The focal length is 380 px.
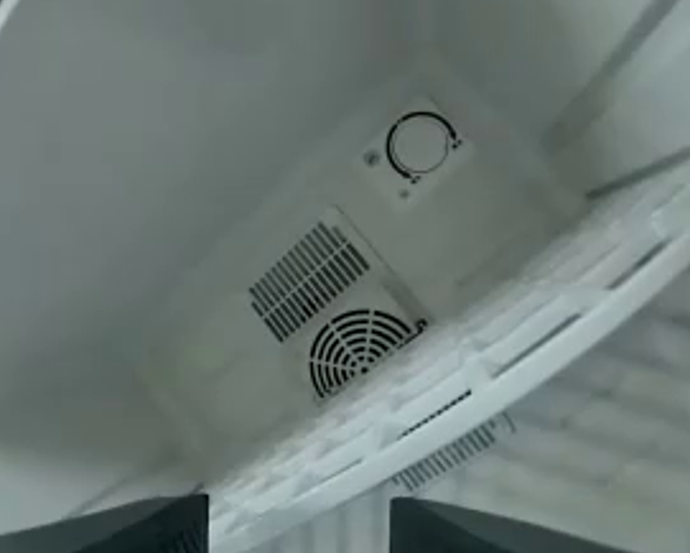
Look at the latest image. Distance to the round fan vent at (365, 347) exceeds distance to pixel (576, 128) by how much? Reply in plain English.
My estimate is 78 millimetres.
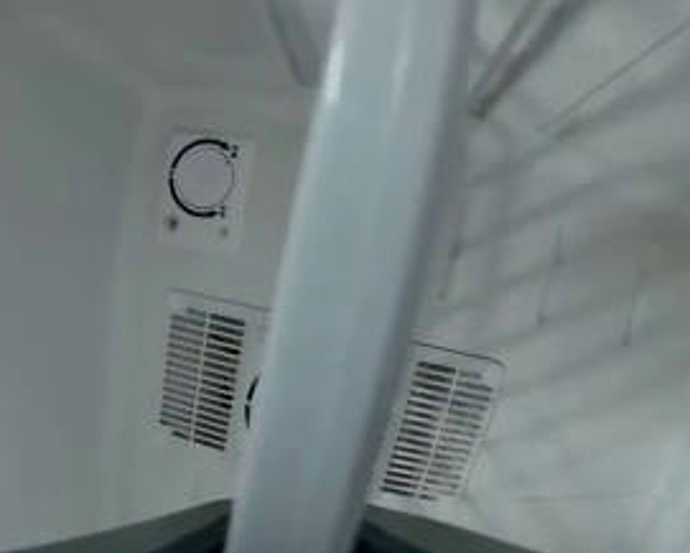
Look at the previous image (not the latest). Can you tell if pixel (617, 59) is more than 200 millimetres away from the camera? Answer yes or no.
no
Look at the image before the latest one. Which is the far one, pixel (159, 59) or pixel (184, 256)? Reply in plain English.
Pixel (184, 256) is the more distant one.
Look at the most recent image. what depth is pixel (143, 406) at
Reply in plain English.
Depth: 218 millimetres.
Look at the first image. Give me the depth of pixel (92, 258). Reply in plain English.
Around 176 millimetres.
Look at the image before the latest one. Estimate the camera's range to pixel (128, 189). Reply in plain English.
161 millimetres, roughly.
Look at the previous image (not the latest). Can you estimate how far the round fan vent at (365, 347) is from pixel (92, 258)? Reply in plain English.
I'd say 171 millimetres.
